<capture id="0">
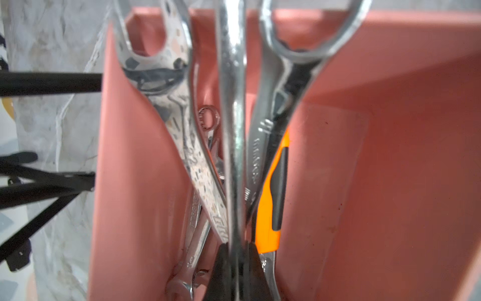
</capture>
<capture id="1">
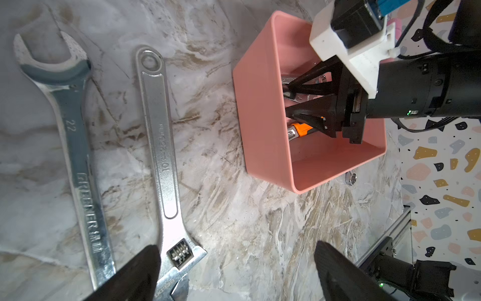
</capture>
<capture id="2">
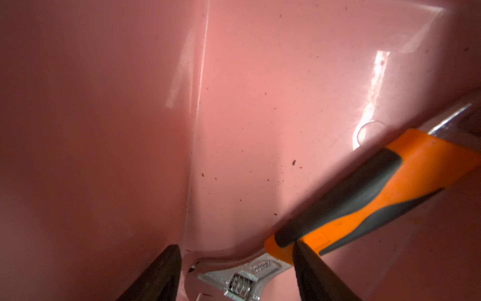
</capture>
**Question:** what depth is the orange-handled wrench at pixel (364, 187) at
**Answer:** approximately 7.8 centimetres

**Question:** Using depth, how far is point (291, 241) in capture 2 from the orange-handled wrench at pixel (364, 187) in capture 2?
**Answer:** approximately 4.5 centimetres

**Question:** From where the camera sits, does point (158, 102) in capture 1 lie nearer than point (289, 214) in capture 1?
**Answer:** yep

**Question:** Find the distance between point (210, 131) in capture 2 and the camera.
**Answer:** approximately 9.3 centimetres

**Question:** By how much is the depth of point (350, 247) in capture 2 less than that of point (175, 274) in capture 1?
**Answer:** 6.4 centimetres

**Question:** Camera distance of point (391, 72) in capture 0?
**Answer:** approximately 6.9 centimetres

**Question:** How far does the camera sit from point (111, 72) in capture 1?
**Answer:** approximately 15.0 centimetres

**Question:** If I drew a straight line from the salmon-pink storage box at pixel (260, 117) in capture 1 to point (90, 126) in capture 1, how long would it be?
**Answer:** approximately 15.2 centimetres

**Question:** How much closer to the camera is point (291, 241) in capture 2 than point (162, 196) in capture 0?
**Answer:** 4.2 centimetres

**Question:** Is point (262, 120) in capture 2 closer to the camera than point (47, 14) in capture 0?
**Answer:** yep

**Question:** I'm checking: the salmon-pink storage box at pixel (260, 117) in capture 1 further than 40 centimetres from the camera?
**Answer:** nope

